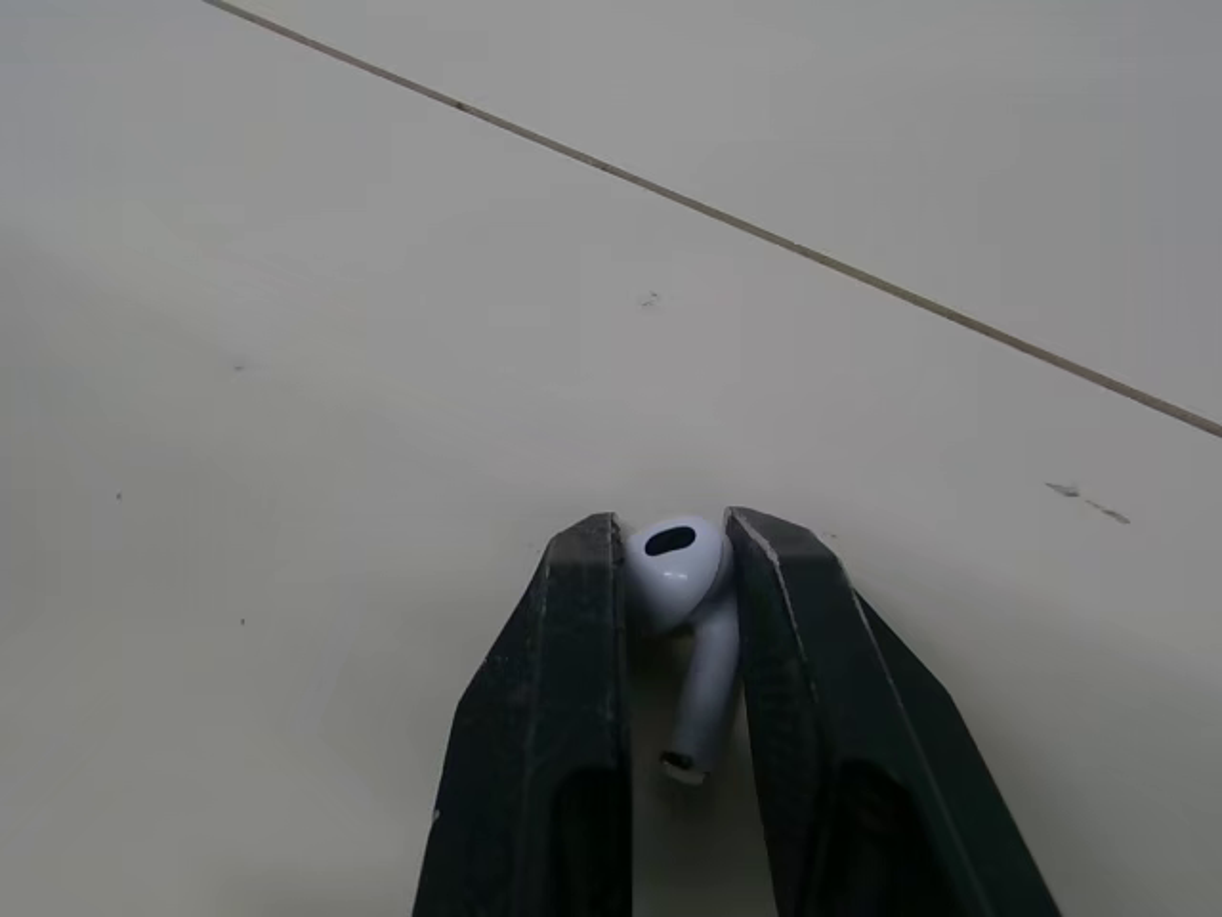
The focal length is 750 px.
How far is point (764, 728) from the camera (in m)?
0.074
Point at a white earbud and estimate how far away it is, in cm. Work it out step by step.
Position in the image: (680, 558)
Endpoints: (675, 520), (697, 781)
Apparent span = √((697 − 675)² + (781 − 520)²) = 262 px
Actual span ≈ 3.0 cm
Depth = focal length × actual span ÷ apparent span = 750 × 3.0 ÷ 262 = 8.6 cm
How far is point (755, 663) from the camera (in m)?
0.079
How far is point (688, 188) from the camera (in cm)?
14.4
